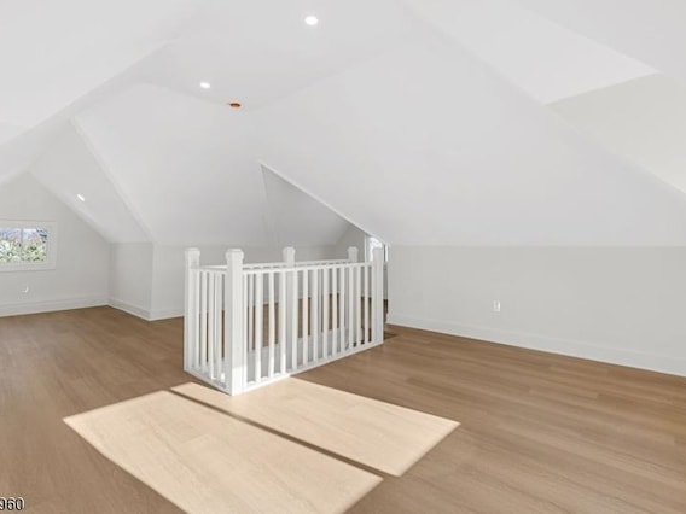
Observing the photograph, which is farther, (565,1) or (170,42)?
(170,42)

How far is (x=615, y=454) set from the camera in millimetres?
1896

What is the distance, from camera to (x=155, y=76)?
296 cm

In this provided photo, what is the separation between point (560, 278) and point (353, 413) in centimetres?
269

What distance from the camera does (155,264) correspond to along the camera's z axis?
5392 mm

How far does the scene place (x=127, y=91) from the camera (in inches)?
125

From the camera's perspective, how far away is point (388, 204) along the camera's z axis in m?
4.26

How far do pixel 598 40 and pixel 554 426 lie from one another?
6.95ft

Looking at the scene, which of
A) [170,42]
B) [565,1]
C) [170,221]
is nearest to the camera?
[565,1]

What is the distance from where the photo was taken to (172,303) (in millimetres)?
5582

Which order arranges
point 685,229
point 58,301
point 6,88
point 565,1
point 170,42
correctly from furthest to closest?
point 58,301 > point 685,229 > point 170,42 > point 6,88 > point 565,1

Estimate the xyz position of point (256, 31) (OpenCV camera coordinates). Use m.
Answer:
(-0.56, -1.46, 2.33)

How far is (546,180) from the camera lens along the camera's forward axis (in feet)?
9.71

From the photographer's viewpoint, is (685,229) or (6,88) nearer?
(6,88)

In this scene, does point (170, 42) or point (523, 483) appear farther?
point (170, 42)

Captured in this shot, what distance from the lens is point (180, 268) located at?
5675mm

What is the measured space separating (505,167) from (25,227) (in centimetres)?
721

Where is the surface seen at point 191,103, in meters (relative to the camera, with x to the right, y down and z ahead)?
(-1.49, -1.52, 3.55)

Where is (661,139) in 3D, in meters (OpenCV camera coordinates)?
(1.80, -0.67, 2.02)

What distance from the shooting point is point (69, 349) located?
3.88 metres

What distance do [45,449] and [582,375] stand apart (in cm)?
384

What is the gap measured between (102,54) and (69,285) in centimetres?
592

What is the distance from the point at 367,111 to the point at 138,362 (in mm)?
3145
